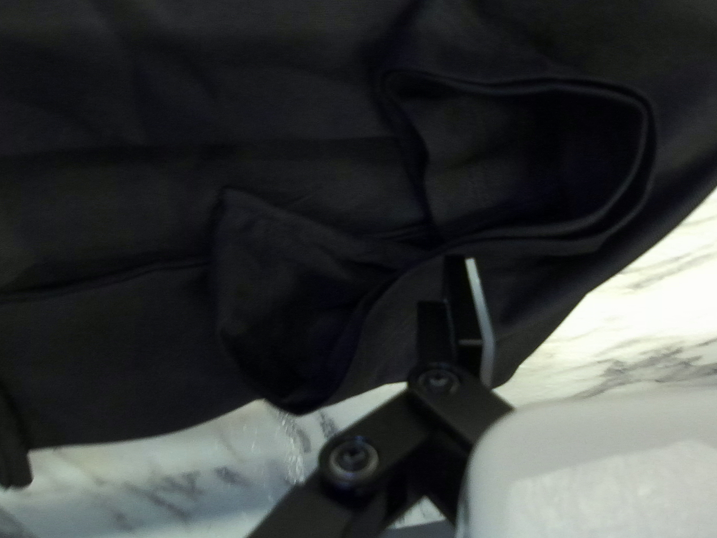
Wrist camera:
- Based on this photo, what's the distance between the shirt at column 117, row 209 and the surface at column 688, row 187? No need to be exact.
- About 220mm.
- From this vantage point, how far off is the shirt at column 117, row 209? No need to be exact.
- Roughly 209mm.
- Looking at this photo, what's the depth of the surface at column 74, row 292? No need to be exact.
- Somewhere near 223mm.
- Let me know the depth of the surface at column 688, row 187. No need to be exact.
- I'd say 205mm.
- I want to know how far the surface at column 167, row 26 is from the camera. No need to be exact.
- About 167mm from the camera.
- depth from camera for the surface at column 14, row 231
No need to be exact.
- Looks like 209mm.
- Which lies at a shorter distance from the camera: the surface at column 103, row 456 or the surface at column 395, row 192?
- I'd say the surface at column 395, row 192.
